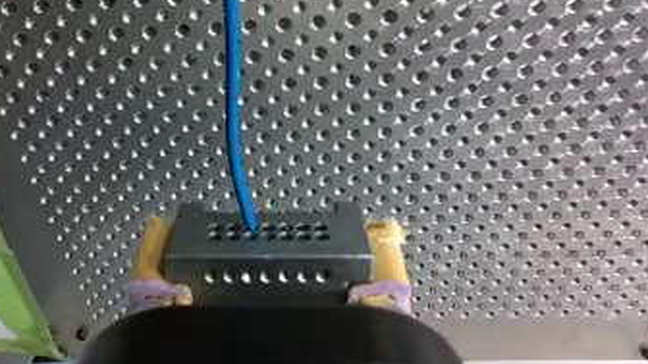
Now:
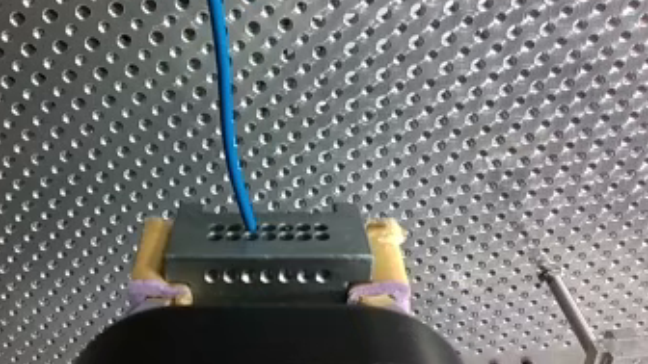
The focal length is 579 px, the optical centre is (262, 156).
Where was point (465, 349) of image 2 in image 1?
[628, 308]
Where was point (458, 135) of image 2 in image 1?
out of view
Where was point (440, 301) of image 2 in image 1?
[615, 252]
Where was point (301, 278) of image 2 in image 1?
moved
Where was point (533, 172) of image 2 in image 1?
out of view
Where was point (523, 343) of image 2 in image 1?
out of view
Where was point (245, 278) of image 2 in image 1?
moved
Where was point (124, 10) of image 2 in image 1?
out of view
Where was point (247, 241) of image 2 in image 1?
on the gripper
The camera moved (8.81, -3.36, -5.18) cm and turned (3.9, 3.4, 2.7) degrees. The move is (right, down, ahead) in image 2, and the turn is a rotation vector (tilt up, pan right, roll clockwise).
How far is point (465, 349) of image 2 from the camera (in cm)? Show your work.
In image 1: (628, 308)
Lens distortion: small
Corrected for the turn = (628, 308) rotated by (-3.9, -3.4, -2.7) degrees = (595, 328)
Disparity in x = 595 − 465 = 130 px
Pixels from centre = 595 − 262 = 333 px
Depth = (focal length × move right − pixels from centre × move ahead) ÷ disparity = (579 × 8.81 − 333 × (-5.18)) ÷ 130 = (5100.99 − (-1724.94)) ÷ 130 = 6825.93 ÷ 130 = 52.5 cm
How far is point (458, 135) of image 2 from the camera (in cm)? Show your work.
In image 1: out of view, so can't triangulate
Depth by eye ≈ 40.1 cm
